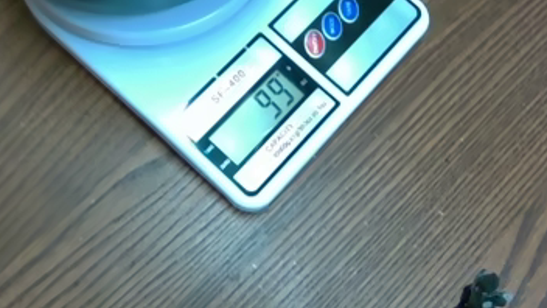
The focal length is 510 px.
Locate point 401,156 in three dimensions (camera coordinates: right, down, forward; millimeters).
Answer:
(66, 1, 273)

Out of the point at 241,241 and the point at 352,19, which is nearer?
the point at 241,241

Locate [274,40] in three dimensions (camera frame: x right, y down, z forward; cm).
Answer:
(0.0, -5.9, 26.3)

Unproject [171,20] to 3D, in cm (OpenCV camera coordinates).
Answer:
(-4.9, -6.3, 23.6)

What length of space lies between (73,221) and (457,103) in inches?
8.38

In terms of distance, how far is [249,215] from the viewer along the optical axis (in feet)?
0.84

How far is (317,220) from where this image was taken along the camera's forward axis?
25.8 cm

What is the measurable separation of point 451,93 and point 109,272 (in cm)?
20.4

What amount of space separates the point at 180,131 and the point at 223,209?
0.147ft

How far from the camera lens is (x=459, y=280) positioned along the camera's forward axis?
0.26 metres

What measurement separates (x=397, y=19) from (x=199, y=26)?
108 millimetres

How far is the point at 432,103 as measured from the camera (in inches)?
11.18

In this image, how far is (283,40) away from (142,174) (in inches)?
3.98

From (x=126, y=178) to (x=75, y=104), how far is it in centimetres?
5.1

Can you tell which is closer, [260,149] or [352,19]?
[260,149]

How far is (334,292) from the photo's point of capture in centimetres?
24.8

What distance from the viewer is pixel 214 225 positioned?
0.25 meters

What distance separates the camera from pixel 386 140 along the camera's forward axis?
0.901ft

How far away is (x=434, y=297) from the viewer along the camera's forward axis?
0.828 feet

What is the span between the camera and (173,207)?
0.829 feet
